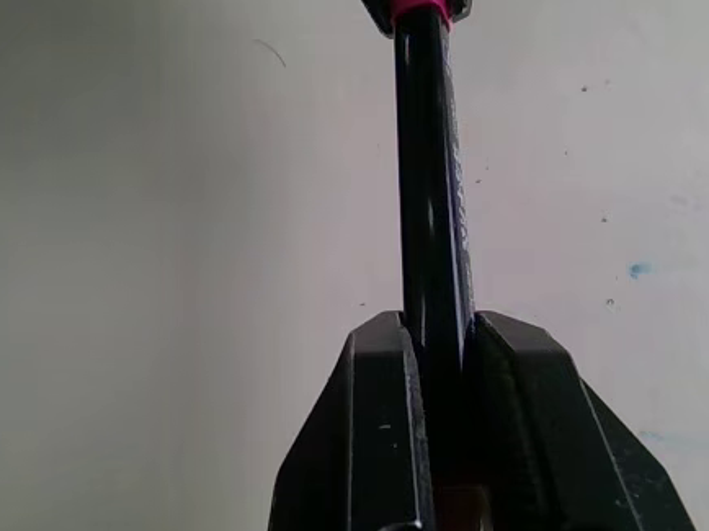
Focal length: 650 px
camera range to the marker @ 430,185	3.8 inches
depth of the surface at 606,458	2.5 inches
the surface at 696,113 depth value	6.8 inches
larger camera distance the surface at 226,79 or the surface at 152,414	the surface at 226,79
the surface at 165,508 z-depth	5.3 inches
